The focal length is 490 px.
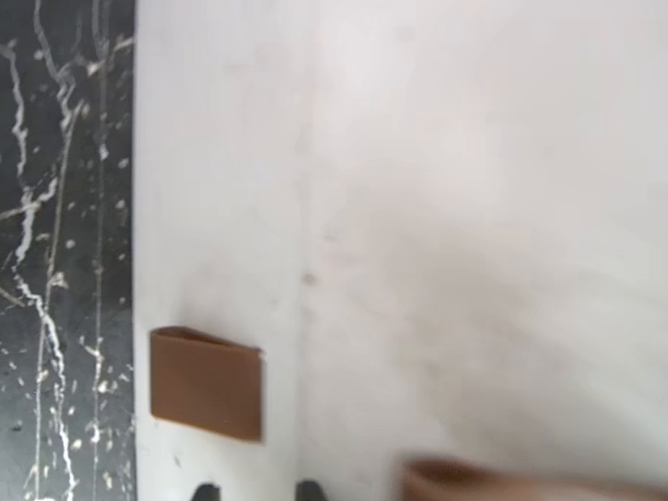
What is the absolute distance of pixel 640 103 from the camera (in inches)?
2.46

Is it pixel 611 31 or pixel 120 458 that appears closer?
pixel 611 31

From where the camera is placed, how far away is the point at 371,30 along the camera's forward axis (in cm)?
8.7

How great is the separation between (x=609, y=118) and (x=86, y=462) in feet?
0.509

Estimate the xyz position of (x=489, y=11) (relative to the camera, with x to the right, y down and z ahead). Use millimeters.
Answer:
(22, -32, 73)

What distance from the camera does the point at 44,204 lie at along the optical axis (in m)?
0.129

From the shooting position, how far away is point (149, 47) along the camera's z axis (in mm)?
142

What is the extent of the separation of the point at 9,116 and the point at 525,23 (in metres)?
0.126

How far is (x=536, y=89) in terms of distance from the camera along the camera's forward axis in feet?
0.228

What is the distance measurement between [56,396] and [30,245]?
43mm

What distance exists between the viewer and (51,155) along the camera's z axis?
13.0cm

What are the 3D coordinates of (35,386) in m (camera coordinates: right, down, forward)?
(-0.086, 0.037, 0.130)

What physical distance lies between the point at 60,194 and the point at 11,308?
0.033m

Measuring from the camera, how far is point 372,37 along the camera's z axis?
0.087 meters

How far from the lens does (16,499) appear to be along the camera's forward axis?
0.128 meters

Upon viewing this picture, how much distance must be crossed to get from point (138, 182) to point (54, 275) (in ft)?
0.119

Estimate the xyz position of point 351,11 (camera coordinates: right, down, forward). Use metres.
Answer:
(0.003, -0.041, 0.090)

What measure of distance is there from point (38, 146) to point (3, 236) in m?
0.026

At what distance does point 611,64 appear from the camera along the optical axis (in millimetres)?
64
